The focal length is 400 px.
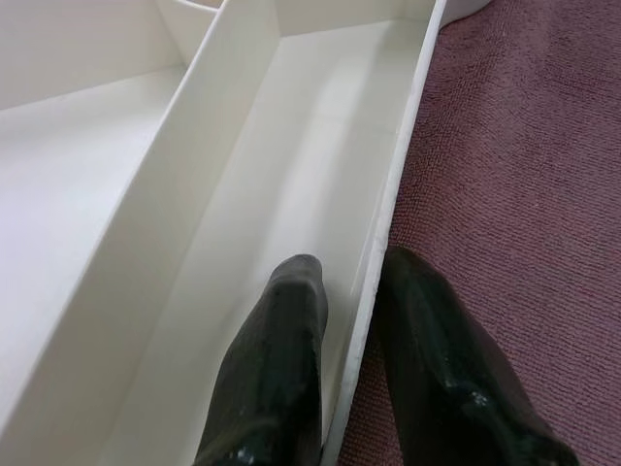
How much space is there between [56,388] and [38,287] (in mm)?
63

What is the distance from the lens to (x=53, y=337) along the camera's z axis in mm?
86

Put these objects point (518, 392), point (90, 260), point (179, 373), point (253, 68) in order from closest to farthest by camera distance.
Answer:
point (518, 392)
point (90, 260)
point (179, 373)
point (253, 68)

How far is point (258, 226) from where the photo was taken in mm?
136

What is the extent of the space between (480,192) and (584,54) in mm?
70

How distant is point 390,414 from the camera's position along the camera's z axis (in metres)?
0.091

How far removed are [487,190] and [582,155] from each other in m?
0.033

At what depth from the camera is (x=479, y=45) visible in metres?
0.147

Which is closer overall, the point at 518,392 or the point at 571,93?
the point at 518,392

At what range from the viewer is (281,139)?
6.00 inches

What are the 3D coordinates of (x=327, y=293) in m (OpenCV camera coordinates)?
(0.004, 0.018, 0.118)

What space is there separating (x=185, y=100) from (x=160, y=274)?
0.054 meters

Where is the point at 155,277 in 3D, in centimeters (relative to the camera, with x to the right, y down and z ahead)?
(-4.8, 1.4, 11.9)

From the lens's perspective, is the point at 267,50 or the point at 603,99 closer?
the point at 603,99

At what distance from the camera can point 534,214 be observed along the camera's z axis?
11.8 cm

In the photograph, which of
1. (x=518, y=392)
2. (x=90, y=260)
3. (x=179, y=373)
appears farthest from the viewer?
(x=179, y=373)

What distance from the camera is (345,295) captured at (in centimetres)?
11.7

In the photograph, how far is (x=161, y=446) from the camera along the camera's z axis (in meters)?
0.109

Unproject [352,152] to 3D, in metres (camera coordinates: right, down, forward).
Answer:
(0.014, -0.029, 0.143)

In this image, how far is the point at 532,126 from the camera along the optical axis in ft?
0.429

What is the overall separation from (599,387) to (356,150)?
9.9cm

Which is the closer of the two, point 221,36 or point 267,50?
point 221,36
